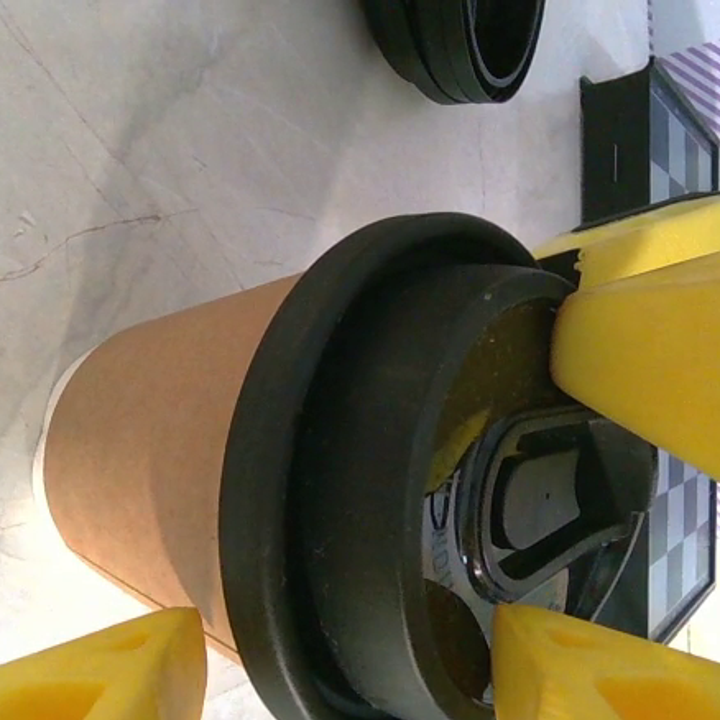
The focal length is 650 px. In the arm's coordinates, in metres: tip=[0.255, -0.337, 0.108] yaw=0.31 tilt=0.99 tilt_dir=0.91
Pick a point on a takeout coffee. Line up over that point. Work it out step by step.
Takeout coffee: pixel (166, 444)
Where the gripper would land: (344, 640)
Gap right in the picture ≈ -0.012 m
Gap up in the picture ≈ 0.028 m
Picture right, in the arm's axes = (cos(yaw), sin(yaw)) = (cos(0.31), sin(0.31)) = (0.952, 0.305)
Picture up, in the arm's axes = (-sin(yaw), cos(yaw)) = (-0.305, 0.952)
Move = gap right × picture right + gap up × picture up = -0.012 × (0.952, 0.305) + 0.028 × (-0.305, 0.952) = (-0.020, 0.023) m
Target = tip + move = (0.255, -0.337) + (-0.020, 0.023) = (0.235, -0.314) m
Distance to move = √((-0.020)² + 0.023²) = 0.030 m
Lined up before the move (within 0.02 m)? 0.030 ≥ 0.02, so no
